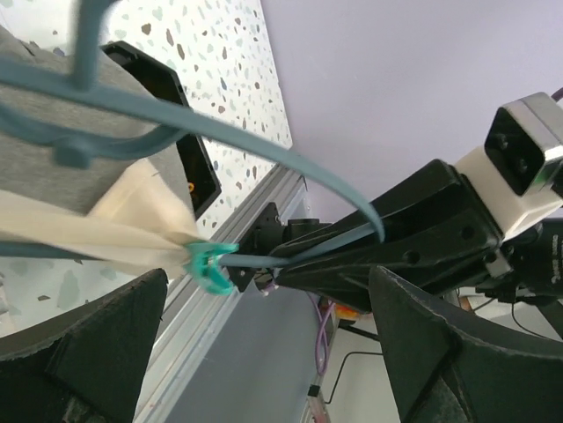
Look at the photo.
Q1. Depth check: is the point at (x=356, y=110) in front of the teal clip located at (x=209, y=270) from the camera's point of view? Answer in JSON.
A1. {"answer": false}

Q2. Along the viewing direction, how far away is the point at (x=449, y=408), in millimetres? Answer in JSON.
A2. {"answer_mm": 78}

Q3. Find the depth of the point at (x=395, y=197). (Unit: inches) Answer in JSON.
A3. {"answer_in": 8.5}

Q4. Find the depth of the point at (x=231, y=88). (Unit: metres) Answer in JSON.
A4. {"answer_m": 0.582}

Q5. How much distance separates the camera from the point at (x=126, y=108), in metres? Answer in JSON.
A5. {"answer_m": 0.101}

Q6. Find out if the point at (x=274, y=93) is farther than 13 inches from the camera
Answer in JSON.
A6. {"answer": true}

